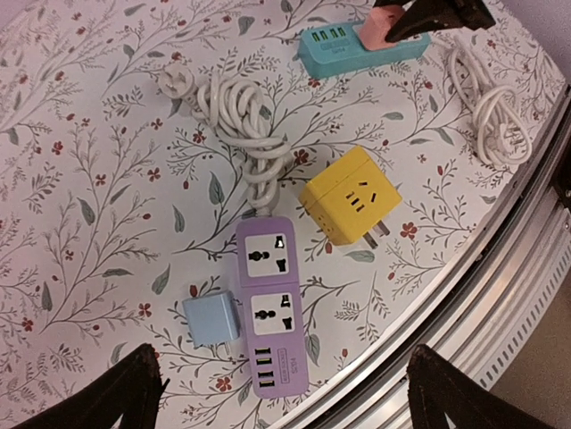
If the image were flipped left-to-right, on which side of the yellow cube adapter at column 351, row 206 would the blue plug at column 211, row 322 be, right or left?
right

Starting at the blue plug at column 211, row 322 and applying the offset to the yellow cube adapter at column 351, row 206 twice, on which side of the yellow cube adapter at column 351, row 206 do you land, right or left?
right

